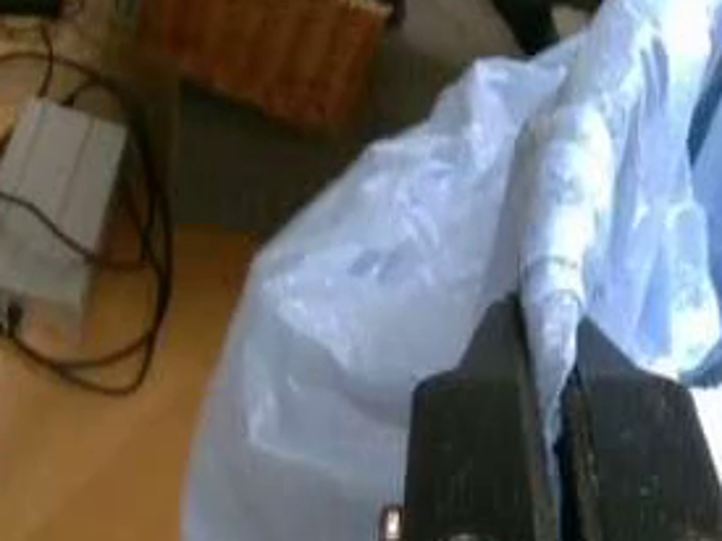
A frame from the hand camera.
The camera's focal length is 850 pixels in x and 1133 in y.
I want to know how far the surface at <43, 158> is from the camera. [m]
1.147 m

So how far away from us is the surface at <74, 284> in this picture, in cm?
105.7 cm

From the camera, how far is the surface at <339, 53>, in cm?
114.8 cm

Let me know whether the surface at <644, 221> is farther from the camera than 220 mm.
no

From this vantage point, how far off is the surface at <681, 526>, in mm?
92 mm

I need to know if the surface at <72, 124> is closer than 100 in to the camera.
yes

